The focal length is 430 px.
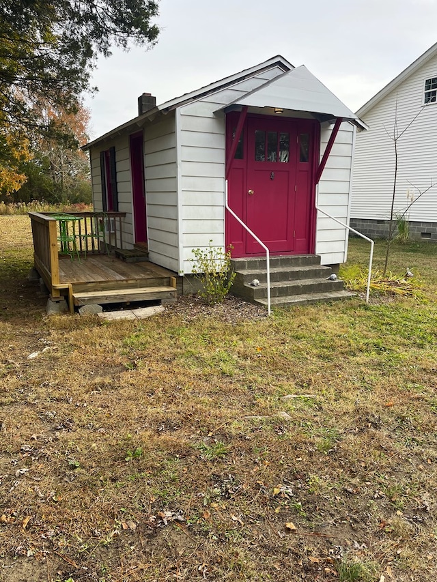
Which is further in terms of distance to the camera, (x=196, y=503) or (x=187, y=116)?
(x=187, y=116)

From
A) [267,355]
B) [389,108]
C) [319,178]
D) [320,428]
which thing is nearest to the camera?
[320,428]

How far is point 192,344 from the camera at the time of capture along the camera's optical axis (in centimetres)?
455

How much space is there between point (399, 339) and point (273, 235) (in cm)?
289

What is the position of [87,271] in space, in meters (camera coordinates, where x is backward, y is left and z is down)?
(-6.57, 2.02, -0.29)

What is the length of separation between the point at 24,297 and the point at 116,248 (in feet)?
7.58

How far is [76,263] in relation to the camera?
7457 millimetres

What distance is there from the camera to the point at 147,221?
296 inches

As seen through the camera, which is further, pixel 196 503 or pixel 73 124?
pixel 73 124

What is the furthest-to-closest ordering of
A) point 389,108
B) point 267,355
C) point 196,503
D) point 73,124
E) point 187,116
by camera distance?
point 73,124, point 389,108, point 187,116, point 267,355, point 196,503

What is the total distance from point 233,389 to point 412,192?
13076mm

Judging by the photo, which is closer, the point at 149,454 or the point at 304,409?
the point at 149,454

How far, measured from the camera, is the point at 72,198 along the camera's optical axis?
26.9 m

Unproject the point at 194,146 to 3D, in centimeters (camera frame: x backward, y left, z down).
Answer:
(-604, 34, -204)

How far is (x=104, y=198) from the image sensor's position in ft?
33.1

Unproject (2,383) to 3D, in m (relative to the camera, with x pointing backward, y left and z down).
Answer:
(-3.60, 1.81, 0.78)

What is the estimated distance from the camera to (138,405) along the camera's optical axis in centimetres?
325

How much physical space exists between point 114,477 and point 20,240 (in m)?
12.8

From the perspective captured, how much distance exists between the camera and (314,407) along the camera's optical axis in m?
3.27

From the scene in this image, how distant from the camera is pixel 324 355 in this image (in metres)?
4.32

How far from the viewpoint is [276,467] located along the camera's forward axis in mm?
2561

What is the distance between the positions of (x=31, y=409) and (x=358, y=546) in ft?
7.83

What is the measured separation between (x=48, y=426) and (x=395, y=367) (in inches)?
120
